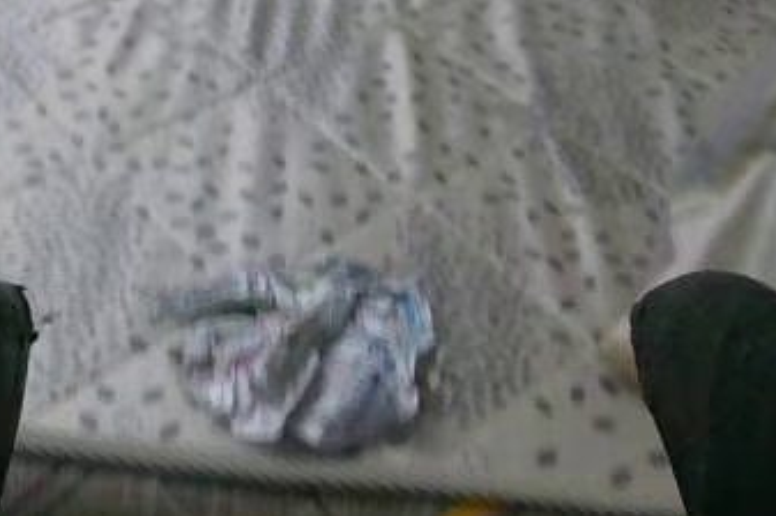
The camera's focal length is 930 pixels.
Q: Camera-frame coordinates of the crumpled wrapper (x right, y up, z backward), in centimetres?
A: [1.2, -3.9, -32.9]
